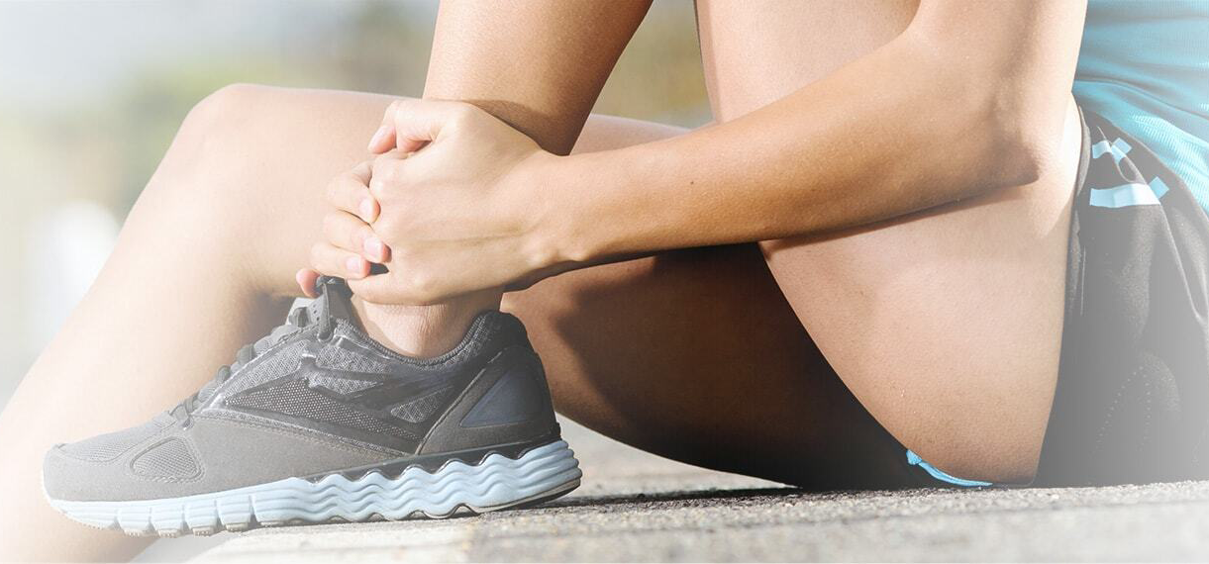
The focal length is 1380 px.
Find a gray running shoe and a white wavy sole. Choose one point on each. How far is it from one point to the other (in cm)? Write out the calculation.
Gray running shoe: at (330, 433), depth ≈ 70.6 cm
White wavy sole: at (348, 496), depth ≈ 69.9 cm
Gap in the image plane ≈ 3.2 cm
Depth gap = 70.6 - 69.9 = 0.7 cm
Total distance = √(gap in the image plane² + depth gap²) = √(3.2² + 0.7²) = 3.3 cm
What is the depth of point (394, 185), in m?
0.684
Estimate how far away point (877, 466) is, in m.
0.792
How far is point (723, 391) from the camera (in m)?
0.784
